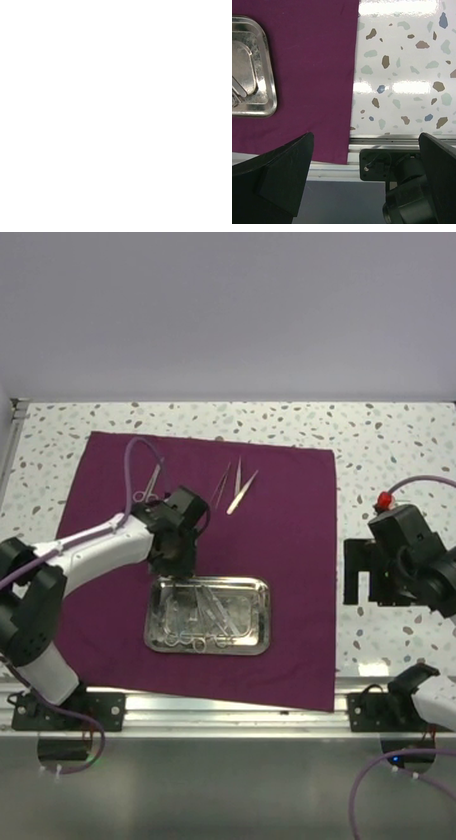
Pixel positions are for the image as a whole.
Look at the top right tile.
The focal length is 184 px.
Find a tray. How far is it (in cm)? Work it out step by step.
Position in the image: (266, 100)
Edge pixels: (245, 17), (245, 116)
Span in the image = 116 - 17 = 99 px
True span ≈ 16.5 cm
Distance = focal length · true span / span in the image = 184 · 16.5 / 99 = 30.7 cm
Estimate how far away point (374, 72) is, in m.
0.303
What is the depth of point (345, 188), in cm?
39.5
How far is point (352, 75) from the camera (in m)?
0.304
